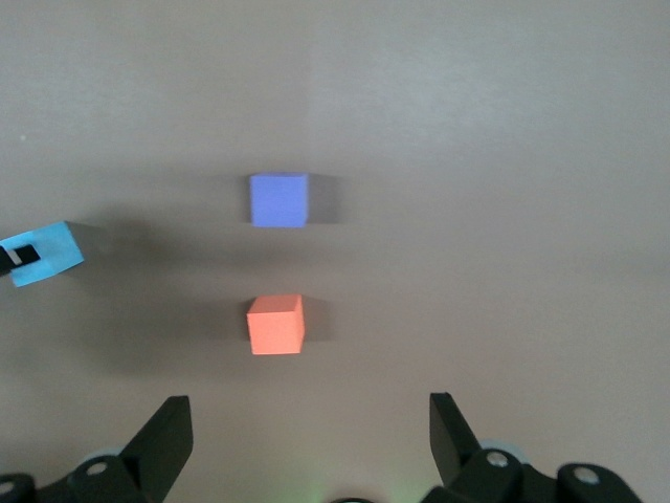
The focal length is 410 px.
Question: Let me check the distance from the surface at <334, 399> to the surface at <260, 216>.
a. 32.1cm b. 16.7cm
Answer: a. 32.1cm

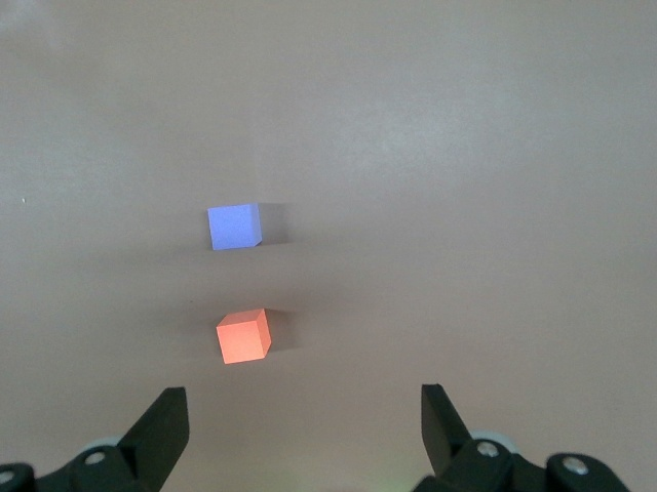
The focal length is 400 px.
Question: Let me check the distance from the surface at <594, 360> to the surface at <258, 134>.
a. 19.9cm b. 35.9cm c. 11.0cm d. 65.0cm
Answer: d. 65.0cm

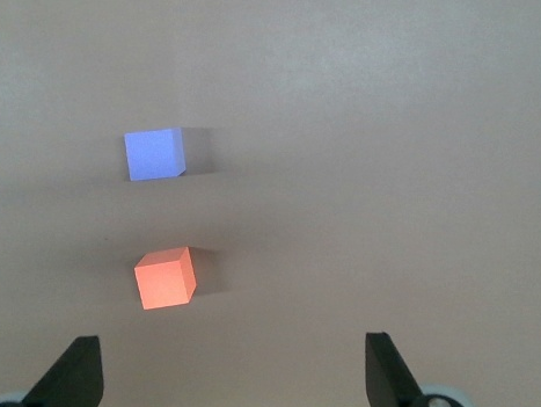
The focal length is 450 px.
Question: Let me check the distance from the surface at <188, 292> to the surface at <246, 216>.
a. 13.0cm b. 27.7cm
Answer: a. 13.0cm

